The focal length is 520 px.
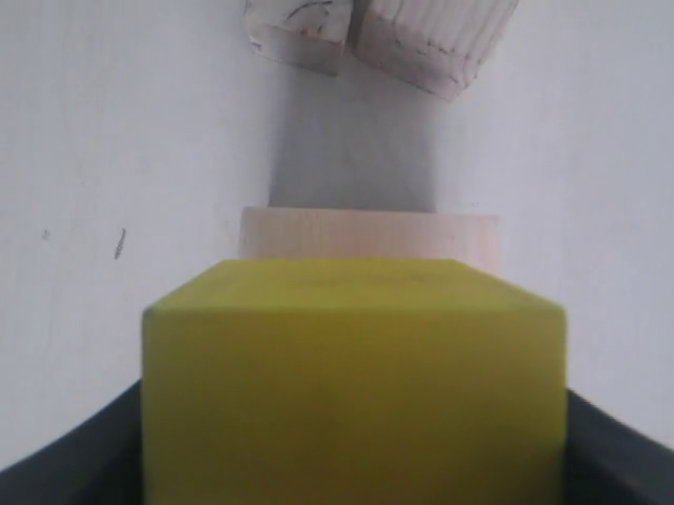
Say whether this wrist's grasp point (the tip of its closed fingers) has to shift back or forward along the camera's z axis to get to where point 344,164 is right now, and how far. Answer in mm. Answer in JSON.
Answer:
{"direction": "forward", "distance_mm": 118}

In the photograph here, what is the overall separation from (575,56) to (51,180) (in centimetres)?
24.5

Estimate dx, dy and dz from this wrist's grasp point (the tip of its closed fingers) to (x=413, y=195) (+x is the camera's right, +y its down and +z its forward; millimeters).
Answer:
(34, -50, 119)

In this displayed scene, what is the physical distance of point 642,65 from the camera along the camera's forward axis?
0.246 meters

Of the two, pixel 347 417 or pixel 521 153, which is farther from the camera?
pixel 521 153

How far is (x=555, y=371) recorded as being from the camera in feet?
0.236

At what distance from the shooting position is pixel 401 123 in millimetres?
240

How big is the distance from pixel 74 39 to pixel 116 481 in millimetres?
222

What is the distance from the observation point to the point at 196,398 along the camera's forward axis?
0.231ft

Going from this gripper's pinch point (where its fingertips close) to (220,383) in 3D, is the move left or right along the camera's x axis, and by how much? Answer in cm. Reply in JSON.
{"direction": "left", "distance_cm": 1.7}

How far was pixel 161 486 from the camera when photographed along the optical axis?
0.071 metres

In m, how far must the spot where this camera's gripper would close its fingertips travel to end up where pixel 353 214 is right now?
0.054

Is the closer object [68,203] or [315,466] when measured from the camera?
[315,466]

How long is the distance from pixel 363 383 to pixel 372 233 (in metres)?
0.090

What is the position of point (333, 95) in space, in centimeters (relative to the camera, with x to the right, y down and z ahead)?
(-0.1, -6.3, 23.9)

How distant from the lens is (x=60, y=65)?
234 mm

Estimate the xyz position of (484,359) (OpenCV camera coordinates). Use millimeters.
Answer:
(20, 18, 71)

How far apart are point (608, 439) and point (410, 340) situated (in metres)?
0.031

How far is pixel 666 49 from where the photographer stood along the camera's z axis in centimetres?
24.6

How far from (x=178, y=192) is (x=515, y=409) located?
0.193 metres

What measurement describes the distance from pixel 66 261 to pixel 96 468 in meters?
0.189

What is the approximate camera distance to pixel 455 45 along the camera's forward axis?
0.629 feet

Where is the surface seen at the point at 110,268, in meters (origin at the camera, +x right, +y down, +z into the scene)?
(-0.100, 0.017, 0.232)

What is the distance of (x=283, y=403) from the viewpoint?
7.0cm
